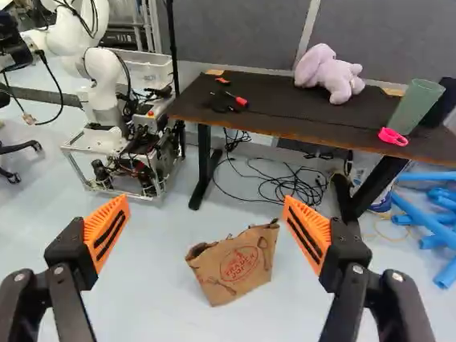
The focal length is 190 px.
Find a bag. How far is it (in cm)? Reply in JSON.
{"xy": [235, 265], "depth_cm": 76.8}
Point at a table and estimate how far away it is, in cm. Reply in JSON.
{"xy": [262, 121], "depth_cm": 72.0}
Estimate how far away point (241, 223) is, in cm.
111.2
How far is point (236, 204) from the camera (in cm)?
121.0
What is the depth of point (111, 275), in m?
0.90
